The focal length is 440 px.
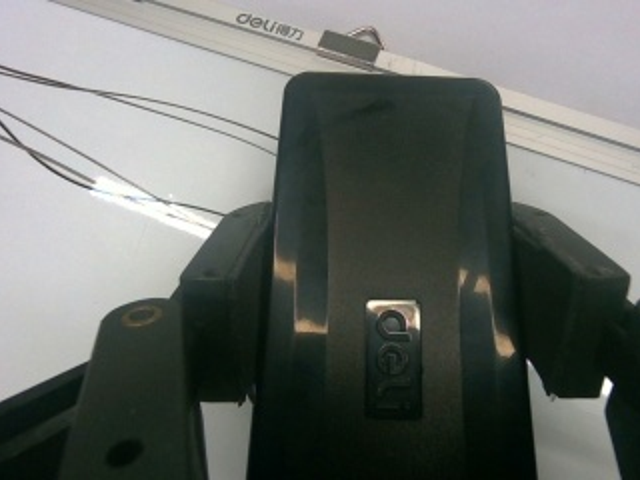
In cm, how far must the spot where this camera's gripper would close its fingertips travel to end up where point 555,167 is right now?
5.8

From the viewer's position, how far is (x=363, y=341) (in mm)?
78

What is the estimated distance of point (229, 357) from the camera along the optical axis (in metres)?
0.072

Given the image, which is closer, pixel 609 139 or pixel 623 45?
pixel 609 139

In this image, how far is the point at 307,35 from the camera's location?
13.4 cm

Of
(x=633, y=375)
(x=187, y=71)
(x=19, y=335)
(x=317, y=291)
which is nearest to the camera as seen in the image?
(x=633, y=375)

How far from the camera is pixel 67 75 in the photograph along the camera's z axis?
138 mm

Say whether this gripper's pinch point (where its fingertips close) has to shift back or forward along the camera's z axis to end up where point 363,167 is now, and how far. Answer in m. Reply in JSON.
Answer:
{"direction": "back", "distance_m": 0.021}

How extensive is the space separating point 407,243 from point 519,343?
27mm

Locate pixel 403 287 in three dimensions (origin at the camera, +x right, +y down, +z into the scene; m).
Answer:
(0.016, 0.009, 0.081)

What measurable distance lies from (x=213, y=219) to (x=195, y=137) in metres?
0.027

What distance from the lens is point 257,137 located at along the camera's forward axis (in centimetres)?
12.8

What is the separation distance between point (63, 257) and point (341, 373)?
0.086 meters

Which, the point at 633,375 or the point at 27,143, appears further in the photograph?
the point at 27,143

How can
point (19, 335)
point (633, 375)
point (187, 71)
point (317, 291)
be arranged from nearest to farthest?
point (633, 375) < point (317, 291) < point (19, 335) < point (187, 71)

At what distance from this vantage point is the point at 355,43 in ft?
0.433

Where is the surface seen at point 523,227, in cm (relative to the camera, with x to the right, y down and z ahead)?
(4.1, -0.3, 8.4)

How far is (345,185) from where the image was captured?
8.9cm

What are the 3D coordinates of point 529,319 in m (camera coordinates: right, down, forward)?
(0.040, 0.015, 0.079)

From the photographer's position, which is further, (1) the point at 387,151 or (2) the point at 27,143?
(2) the point at 27,143

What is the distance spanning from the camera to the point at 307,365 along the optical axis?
0.078m

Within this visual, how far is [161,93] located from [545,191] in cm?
11.7

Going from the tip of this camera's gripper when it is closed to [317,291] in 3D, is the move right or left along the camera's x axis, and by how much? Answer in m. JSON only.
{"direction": "left", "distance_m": 0.018}

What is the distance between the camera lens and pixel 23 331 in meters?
0.115

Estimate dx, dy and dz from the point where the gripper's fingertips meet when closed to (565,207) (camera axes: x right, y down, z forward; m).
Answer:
(0.051, -0.016, 0.006)

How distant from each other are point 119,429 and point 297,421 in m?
0.033

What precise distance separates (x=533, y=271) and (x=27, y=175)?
13.4 cm
